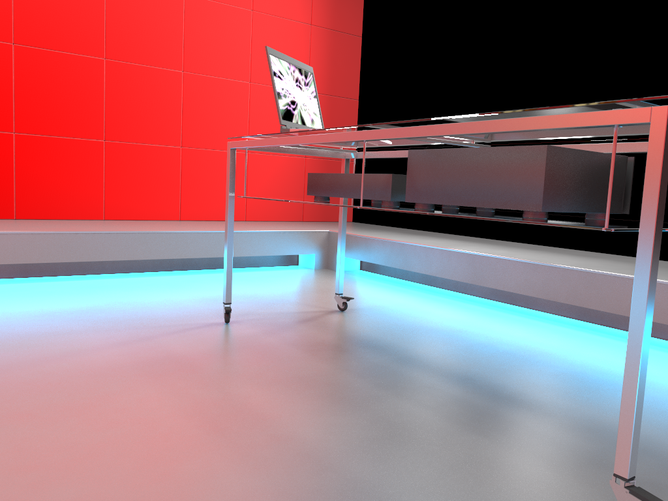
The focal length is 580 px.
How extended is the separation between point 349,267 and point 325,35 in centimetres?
193

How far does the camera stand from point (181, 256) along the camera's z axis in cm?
318

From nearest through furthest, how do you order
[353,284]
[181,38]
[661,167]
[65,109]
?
1. [661,167]
2. [353,284]
3. [65,109]
4. [181,38]

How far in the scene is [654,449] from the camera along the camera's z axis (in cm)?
124

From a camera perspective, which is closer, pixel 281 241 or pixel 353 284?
pixel 353 284

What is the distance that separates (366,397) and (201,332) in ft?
2.58

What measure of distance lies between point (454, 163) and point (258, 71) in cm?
308

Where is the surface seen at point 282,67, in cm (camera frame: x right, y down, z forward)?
(-17, -62, 197)

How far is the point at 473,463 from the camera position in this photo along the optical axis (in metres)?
1.14

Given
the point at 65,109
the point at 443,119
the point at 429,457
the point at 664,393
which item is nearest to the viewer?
the point at 429,457

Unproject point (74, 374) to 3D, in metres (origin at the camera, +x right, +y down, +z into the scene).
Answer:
(-0.69, 0.33, 1.53)

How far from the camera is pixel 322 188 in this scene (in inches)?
75.1

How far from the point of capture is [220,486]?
1004 mm

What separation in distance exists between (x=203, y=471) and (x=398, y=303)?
177cm

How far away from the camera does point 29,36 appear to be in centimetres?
333

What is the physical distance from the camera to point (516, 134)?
4.86 feet

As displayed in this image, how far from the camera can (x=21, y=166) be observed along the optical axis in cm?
338

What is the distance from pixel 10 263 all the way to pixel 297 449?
2.13 m

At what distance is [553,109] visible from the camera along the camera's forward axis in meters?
1.04

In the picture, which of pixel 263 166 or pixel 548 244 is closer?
pixel 548 244

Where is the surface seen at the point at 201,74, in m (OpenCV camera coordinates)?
(-0.91, -1.20, 3.95)

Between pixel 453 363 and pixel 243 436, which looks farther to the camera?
pixel 453 363

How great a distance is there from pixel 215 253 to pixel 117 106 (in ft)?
3.98
